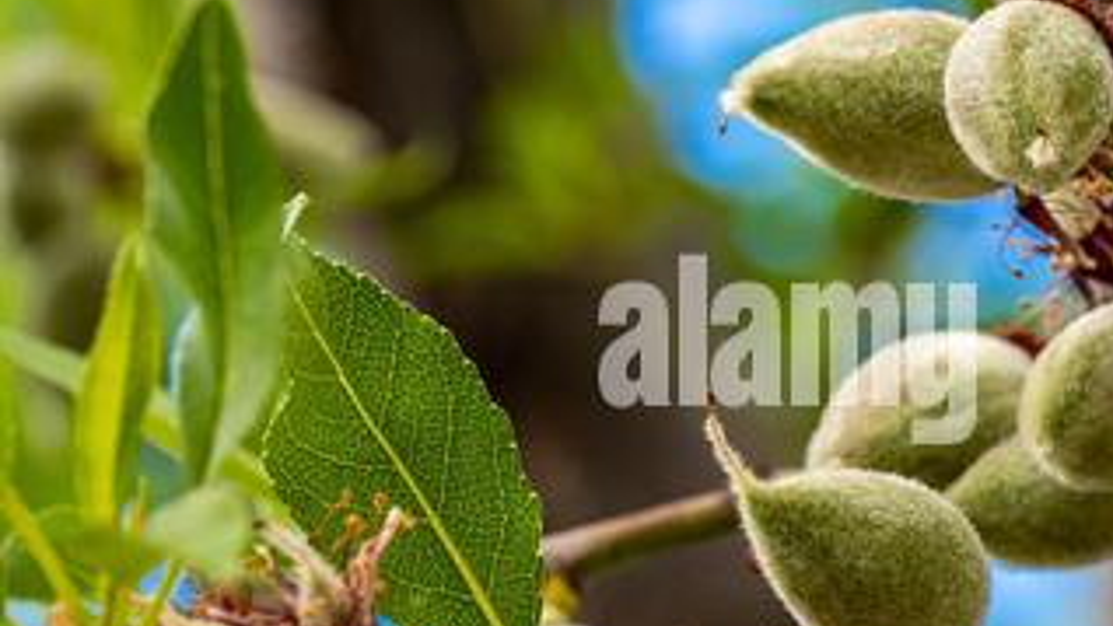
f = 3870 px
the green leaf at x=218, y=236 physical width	11 mm
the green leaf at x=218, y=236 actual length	41 mm
